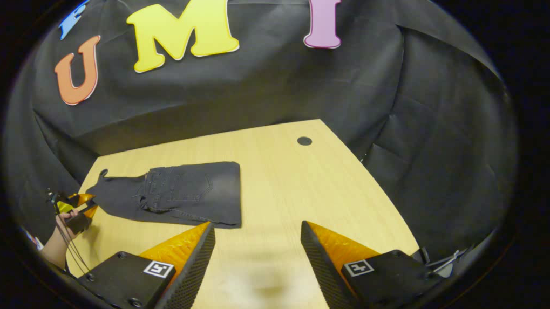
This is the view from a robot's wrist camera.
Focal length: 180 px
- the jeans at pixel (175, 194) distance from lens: 402 millimetres
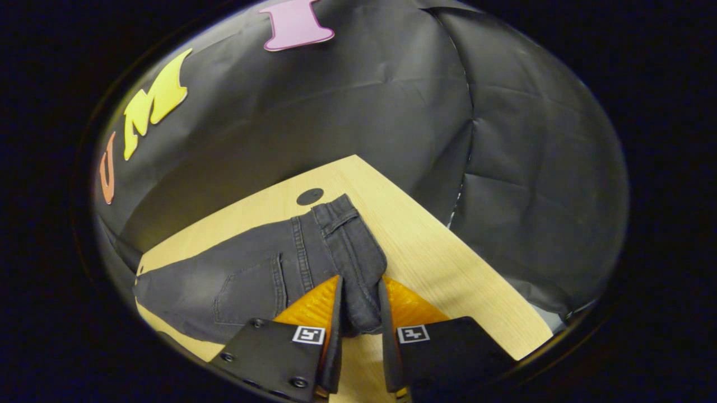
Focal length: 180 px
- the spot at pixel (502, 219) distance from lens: 549 millimetres
